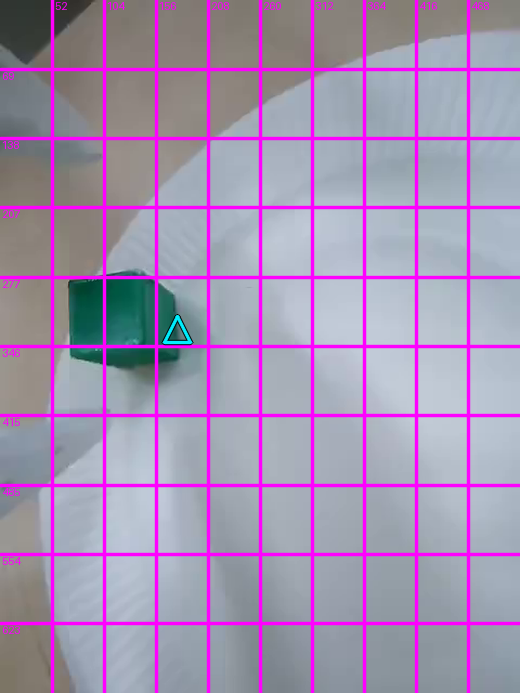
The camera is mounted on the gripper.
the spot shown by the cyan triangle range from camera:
6.1 in
